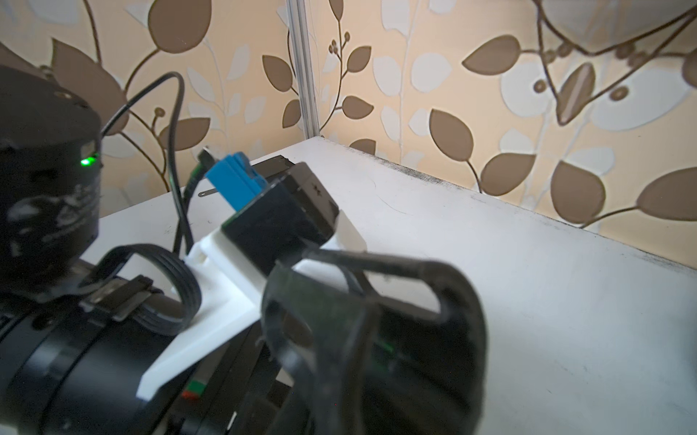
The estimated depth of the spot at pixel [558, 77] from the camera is 13.5 inches.
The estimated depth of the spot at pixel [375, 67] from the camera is 20.7 inches.
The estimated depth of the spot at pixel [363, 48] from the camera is 20.7 inches.
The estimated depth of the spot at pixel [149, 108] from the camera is 19.1 inches.
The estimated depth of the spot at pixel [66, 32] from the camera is 15.1 inches.
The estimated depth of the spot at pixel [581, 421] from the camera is 7.8 inches.
